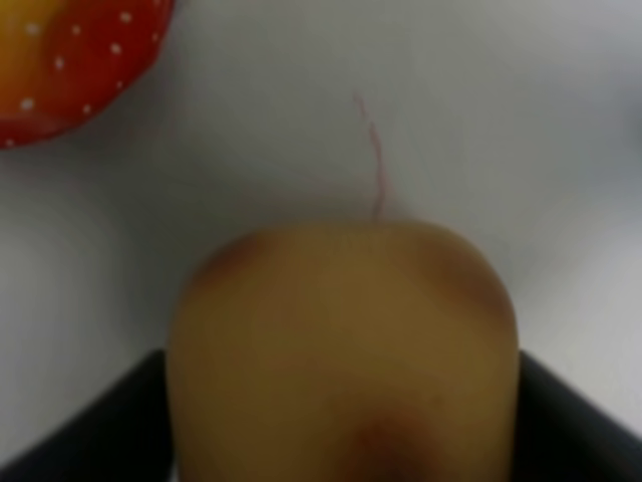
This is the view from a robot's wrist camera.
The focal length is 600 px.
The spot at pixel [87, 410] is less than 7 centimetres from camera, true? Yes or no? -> No
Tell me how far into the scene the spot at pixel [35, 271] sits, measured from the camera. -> 13.4 centimetres
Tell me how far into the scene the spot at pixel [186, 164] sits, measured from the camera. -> 13.4 centimetres
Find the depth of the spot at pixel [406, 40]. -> 13.1 centimetres
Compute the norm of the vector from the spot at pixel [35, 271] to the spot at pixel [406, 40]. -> 9.5 centimetres
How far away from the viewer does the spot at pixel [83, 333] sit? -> 13.8 centimetres
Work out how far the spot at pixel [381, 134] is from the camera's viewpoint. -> 13.4 centimetres
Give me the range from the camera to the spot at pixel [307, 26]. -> 12.9 centimetres
